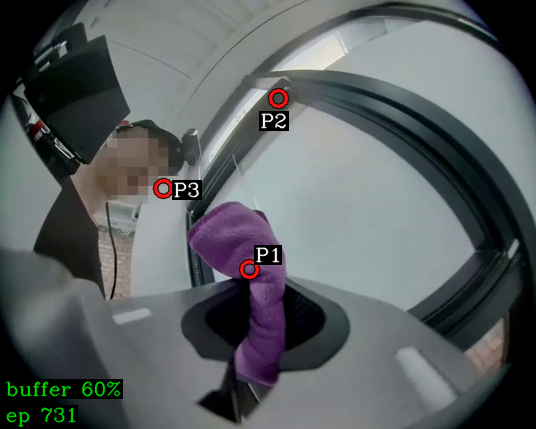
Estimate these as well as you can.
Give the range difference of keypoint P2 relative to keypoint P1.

38.0 centimeters

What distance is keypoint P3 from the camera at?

77.8 centimeters

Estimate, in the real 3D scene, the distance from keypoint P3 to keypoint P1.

107.3 centimeters

